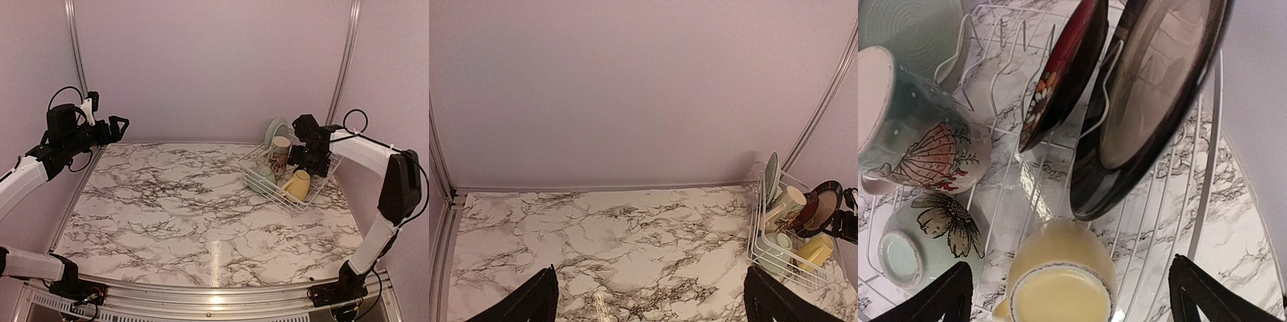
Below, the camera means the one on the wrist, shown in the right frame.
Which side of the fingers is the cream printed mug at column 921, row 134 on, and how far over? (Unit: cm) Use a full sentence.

I need to move sideways to line up with the cream printed mug at column 921, row 134, and the move is 8.7 cm left.

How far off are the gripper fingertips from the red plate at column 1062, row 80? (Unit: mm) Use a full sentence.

Measured from the fingertips, the red plate at column 1062, row 80 is 96 mm away.

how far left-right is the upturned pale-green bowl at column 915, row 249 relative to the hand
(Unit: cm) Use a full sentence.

The lateral shift required before the jaws line up with the upturned pale-green bowl at column 915, row 249 is 12.3 cm left.

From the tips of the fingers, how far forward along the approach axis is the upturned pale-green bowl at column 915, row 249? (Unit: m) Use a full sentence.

Only counting the approach direction, the upturned pale-green bowl at column 915, row 249 is forward of the fingertip plane by 0.041 m.

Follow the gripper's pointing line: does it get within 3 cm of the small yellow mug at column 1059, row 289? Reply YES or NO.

YES

